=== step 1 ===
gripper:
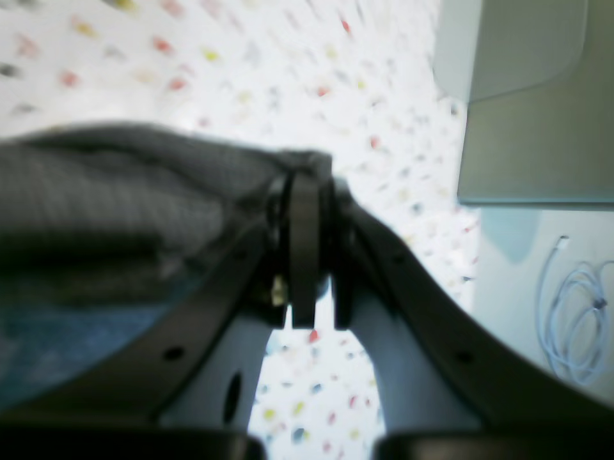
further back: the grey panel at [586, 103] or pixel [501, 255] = pixel [501, 255]
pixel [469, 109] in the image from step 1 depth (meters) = 0.35
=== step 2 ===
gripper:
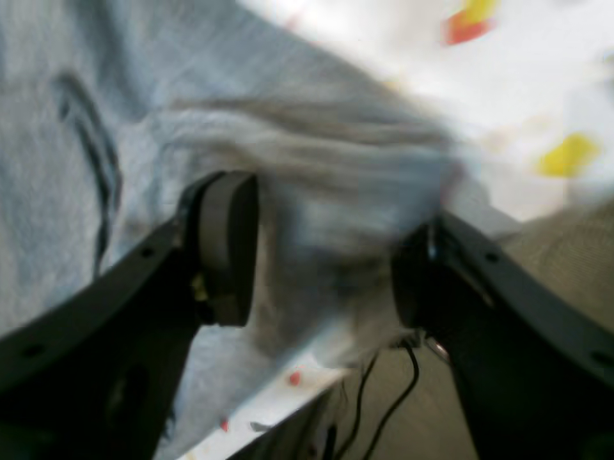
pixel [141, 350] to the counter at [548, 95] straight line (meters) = 0.12
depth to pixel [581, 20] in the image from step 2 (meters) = 0.08
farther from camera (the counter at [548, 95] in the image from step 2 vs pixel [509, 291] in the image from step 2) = counter at [548, 95] in the image from step 2
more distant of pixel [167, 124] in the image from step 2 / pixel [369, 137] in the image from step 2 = pixel [167, 124] in the image from step 2
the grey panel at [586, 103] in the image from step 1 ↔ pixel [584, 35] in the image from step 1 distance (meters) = 0.06
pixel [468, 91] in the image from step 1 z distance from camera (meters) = 0.35
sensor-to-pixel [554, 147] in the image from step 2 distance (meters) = 0.09
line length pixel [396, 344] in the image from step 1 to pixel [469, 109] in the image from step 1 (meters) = 0.35
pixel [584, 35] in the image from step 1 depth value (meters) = 0.27
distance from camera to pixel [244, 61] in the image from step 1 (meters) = 0.24
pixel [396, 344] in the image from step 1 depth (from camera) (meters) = 0.07
